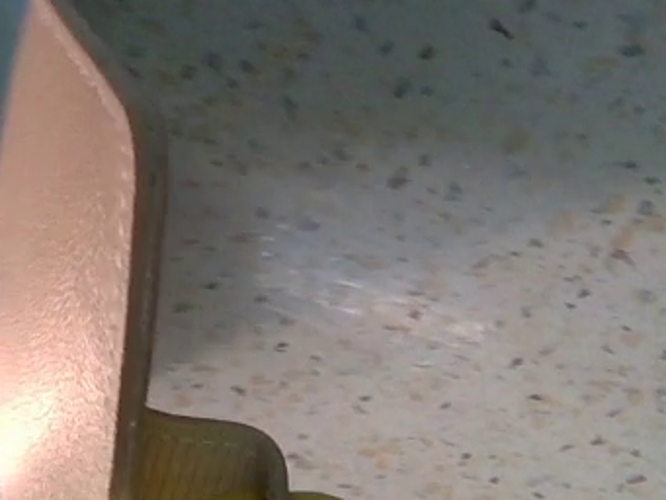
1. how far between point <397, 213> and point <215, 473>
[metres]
0.069
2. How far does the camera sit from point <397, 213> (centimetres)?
14.1
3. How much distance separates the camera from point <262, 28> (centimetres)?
12.8
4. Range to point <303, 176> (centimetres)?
13.9
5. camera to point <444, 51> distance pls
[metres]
0.128
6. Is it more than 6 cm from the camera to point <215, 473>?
yes
